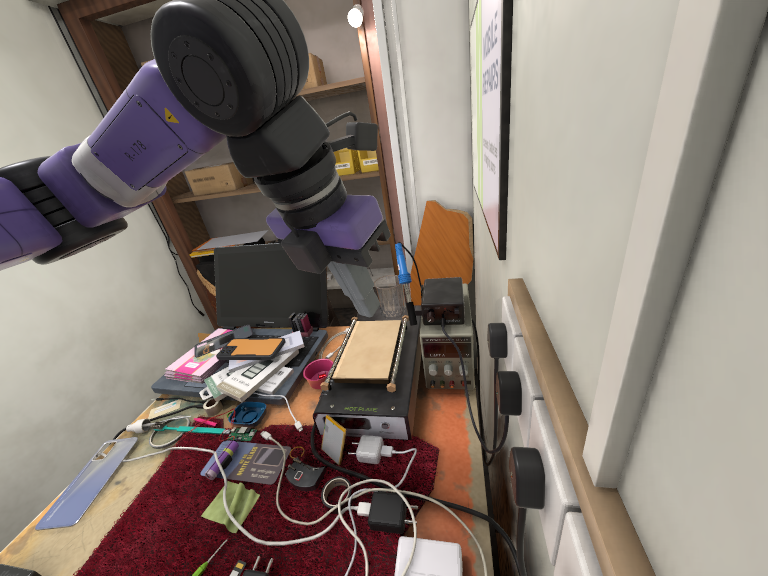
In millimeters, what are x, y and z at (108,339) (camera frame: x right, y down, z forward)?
(-1453, 272, 1668)

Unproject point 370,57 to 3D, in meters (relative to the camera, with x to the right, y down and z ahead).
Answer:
(-0.060, -1.028, 1.410)

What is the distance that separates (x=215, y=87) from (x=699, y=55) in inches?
8.86

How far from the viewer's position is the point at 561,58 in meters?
0.23

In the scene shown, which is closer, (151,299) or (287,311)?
(287,311)

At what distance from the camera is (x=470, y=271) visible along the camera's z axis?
4.577ft

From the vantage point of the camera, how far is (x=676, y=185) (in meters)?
0.11

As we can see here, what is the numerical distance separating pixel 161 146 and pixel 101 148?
0.07m

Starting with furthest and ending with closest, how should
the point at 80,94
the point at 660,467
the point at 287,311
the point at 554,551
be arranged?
1. the point at 80,94
2. the point at 287,311
3. the point at 554,551
4. the point at 660,467

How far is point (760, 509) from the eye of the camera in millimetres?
94

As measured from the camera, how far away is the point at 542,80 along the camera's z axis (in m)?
0.28

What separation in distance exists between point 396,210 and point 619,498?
163.6 centimetres

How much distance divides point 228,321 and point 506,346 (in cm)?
85.5

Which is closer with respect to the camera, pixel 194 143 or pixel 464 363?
pixel 194 143

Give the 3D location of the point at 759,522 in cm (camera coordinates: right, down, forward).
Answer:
(11.2, 7.0, 9.4)

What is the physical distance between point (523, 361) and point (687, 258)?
8.25 inches

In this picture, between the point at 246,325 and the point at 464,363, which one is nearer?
the point at 464,363

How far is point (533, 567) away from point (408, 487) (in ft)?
0.64

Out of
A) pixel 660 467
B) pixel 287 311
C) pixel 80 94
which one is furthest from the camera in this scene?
pixel 80 94

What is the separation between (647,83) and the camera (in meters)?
0.14

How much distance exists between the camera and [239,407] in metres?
0.69

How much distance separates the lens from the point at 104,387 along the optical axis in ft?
5.34

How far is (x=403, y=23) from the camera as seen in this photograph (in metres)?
1.08
